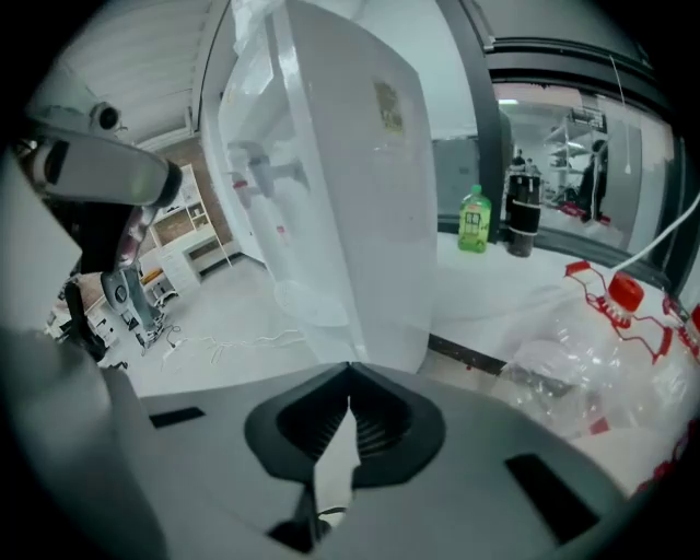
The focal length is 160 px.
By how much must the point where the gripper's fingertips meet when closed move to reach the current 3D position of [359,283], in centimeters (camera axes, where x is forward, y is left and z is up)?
(7.0, -1.5, 5.1)

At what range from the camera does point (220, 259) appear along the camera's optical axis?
8.458 ft

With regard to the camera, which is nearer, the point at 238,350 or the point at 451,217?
the point at 451,217

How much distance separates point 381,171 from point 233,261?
3.229 m

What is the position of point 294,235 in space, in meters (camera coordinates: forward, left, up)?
(0.249, 0.092, 0.074)

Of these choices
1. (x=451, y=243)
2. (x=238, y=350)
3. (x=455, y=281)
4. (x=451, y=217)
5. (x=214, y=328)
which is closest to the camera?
(x=455, y=281)

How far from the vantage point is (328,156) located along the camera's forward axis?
0.113 meters

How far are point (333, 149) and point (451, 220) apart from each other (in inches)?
28.49

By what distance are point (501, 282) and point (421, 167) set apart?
14.07 inches

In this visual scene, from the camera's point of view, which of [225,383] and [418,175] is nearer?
[418,175]

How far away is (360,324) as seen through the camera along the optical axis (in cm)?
19.7

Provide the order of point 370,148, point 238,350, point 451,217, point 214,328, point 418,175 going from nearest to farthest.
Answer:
1. point 370,148
2. point 418,175
3. point 451,217
4. point 238,350
5. point 214,328

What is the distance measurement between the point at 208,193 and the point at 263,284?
2406 mm

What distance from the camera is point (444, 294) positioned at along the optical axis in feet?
1.532

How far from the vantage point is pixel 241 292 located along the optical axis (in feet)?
4.748

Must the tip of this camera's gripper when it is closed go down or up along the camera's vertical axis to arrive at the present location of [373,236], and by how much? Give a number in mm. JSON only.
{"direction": "up", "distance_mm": 102}

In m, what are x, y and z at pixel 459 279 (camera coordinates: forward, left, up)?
(0.421, -0.306, 0.007)

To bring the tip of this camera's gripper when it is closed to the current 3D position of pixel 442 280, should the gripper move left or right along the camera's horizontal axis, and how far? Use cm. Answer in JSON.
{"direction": "right", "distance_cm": 27.7}

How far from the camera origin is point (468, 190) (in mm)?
592

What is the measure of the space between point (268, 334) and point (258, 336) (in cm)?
6.9

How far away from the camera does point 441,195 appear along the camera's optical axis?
27.10 inches

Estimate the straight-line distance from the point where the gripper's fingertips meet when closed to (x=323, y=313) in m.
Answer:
0.161

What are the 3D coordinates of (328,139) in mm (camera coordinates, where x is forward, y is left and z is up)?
(107, 19, 115)

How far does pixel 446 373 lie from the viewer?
520 mm

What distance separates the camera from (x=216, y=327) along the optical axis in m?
1.027

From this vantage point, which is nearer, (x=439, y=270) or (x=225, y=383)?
(x=439, y=270)

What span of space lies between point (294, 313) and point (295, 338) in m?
0.621
